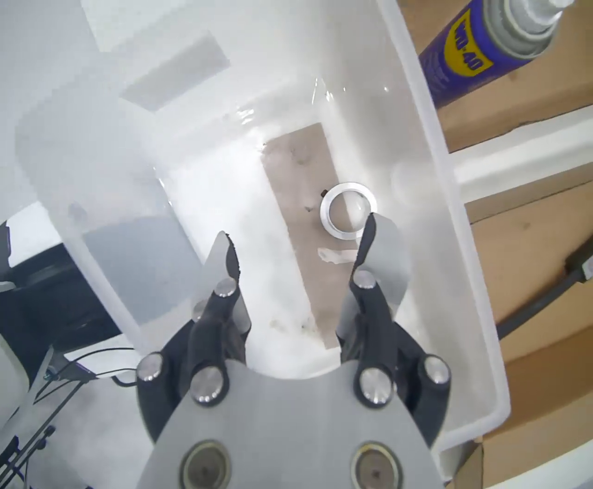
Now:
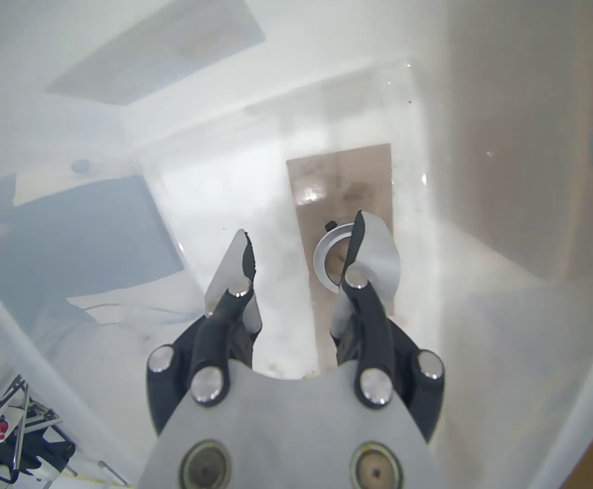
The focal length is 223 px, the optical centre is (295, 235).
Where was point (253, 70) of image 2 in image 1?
[226, 92]
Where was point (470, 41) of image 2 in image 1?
[353, 54]
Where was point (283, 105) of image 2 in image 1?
[249, 110]
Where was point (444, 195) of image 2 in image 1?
[364, 149]
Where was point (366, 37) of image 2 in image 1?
[291, 63]
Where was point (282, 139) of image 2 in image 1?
[251, 132]
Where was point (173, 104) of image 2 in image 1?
[176, 121]
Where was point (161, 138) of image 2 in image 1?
[169, 145]
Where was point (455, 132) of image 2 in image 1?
[358, 108]
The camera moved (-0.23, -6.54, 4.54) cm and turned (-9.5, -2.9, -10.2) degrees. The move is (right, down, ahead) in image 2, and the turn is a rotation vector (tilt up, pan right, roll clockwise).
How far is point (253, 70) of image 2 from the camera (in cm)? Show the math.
In image 1: (226, 92)
Lens distortion: small
With the camera's turn undone = (226, 92) rotated by (9.5, 2.9, 10.2) degrees = (263, 25)
Parallax in y = 25 − 70 = -45 px
Pixels from centre = 25 − 235 = -210 px
Depth = (focal length × move down − pixels from centre × move ahead) / parallax = (223 × (-6.54) − (-210) × 4.54) / (-45) = (-1458.42 − (-953.4)) / (-45) = -505.02 / (-45) = 11.2 cm
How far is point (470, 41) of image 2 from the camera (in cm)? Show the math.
In image 1: (353, 54)
Lens distortion: too large to triangulate
Depth by eye ≈ 9.3 cm
